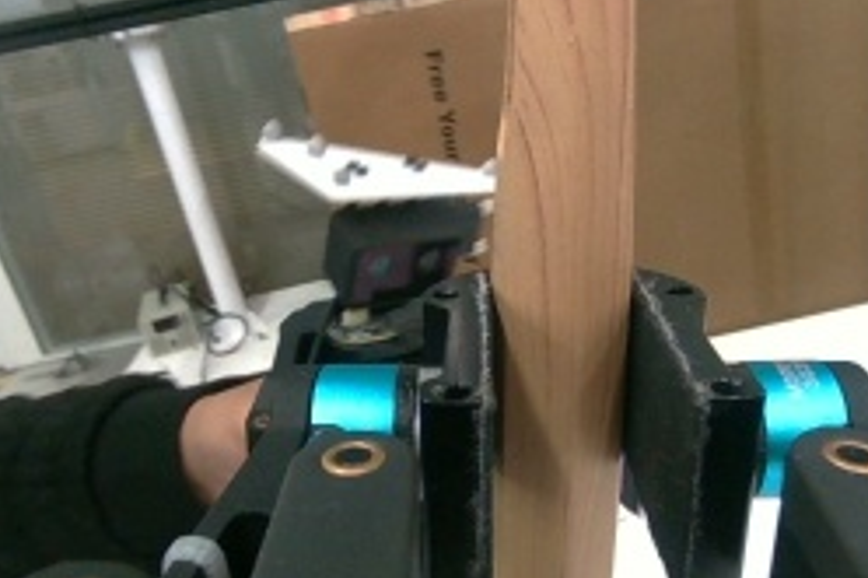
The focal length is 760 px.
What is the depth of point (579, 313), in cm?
9.5
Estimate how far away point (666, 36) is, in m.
1.71
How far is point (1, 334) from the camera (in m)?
2.53
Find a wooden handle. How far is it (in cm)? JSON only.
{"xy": [565, 197], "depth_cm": 9.3}
